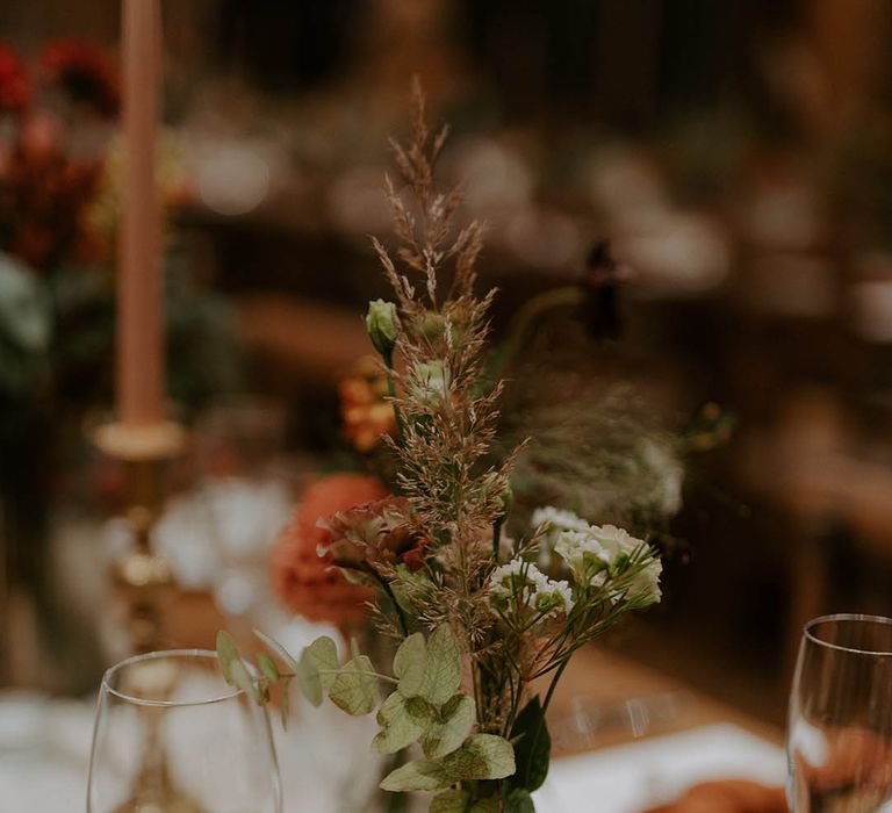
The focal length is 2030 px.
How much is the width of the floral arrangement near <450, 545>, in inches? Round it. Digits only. 6
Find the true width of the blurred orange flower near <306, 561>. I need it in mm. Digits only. 73
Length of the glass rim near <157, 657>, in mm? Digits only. 60
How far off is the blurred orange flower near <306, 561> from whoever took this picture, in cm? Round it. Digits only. 101
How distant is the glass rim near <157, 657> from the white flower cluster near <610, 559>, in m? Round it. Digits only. 0.21
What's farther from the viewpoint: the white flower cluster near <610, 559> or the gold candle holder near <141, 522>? gold candle holder
